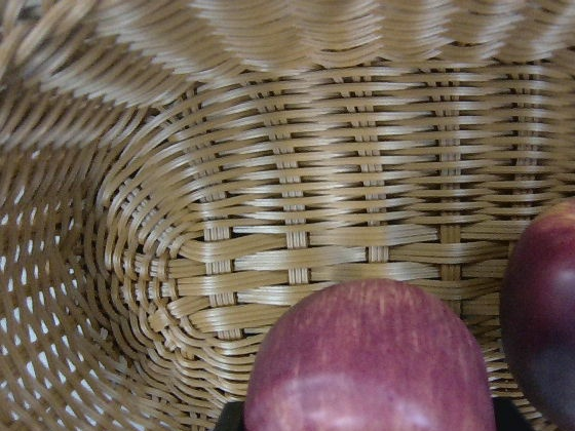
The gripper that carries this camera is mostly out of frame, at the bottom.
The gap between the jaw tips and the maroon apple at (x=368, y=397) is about 5 cm.
